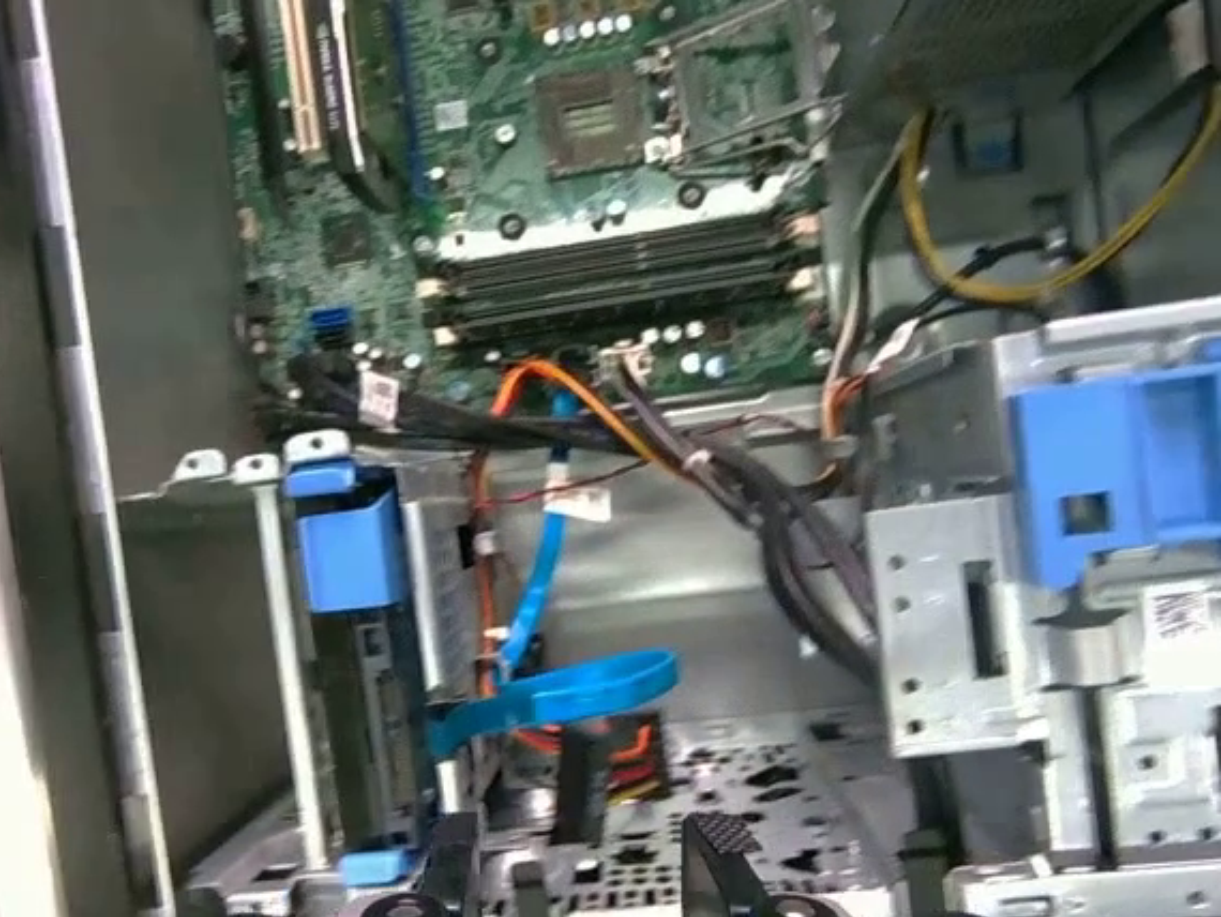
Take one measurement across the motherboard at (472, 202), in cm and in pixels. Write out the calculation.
Actual size ≈ 25.0 cm
Opposite edges: (238, 202), (821, 202)
Size in the image = 821 − 238 = 583 px
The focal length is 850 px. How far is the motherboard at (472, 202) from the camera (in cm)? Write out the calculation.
Distance = focal length × actual size ÷ size in the image = 850 × 25.0 ÷ 583 = 36.4 cm
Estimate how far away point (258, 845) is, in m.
0.267
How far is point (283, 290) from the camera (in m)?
0.374
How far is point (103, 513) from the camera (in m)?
0.226
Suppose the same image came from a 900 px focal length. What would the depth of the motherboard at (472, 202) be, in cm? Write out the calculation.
Distance = focal length × actual size ÷ size in the image = 900 × 25.0 ÷ 583 = 38.6 cm
